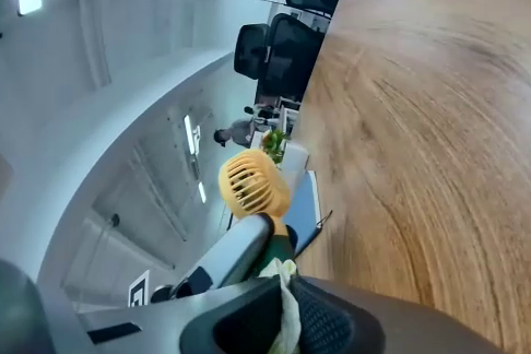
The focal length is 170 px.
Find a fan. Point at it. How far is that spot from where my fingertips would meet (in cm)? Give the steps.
Where the fingertips would meet: pixel (276, 273), depth ≈ 10.7 cm
Fan: pixel (252, 185), depth ≈ 14.4 cm
Ahead = object depth - fingertip depth = 14.4 - 10.7 = 3.7 cm
Right of the fingertips ≈ -2.3 cm
Down from the fingertips ≈ -6.2 cm
Total distance = sqrt(ahead^2 + right^2 + down^2) = sqrt(3.7^2 + (-2.3)^2 + (-6.2)^2) = 7.6 cm
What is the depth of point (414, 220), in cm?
11.2
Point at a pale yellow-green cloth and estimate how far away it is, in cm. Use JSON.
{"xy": [285, 341], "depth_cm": 8.6}
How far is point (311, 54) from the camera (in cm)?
83.3
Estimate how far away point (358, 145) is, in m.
0.211
